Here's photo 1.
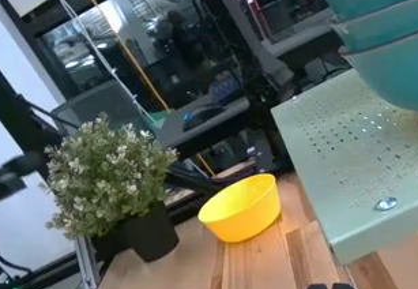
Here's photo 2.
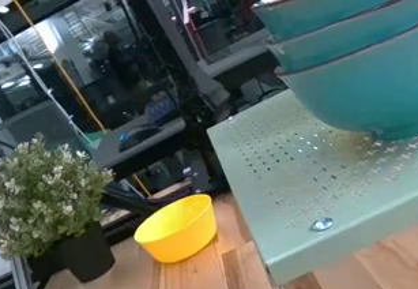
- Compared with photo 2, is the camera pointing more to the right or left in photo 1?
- Left
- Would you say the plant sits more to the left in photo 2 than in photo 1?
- Yes
